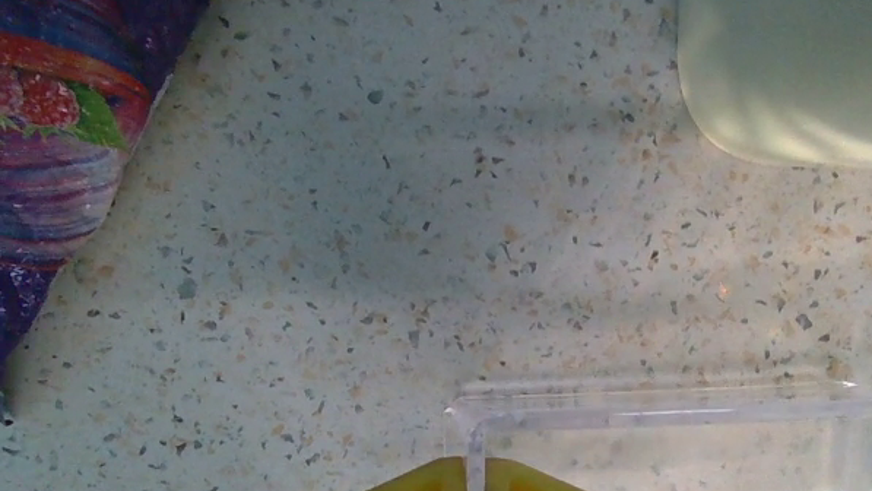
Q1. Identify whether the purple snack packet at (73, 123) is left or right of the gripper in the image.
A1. I'm going with left.

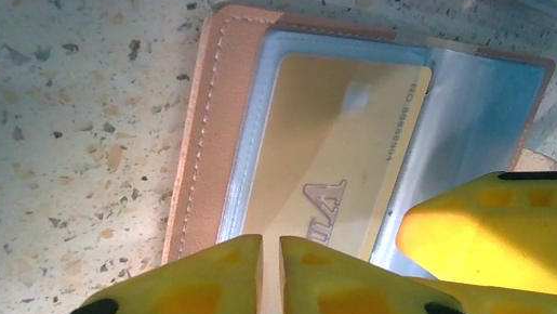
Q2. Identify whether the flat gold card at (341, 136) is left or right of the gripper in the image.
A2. I'm going with right.

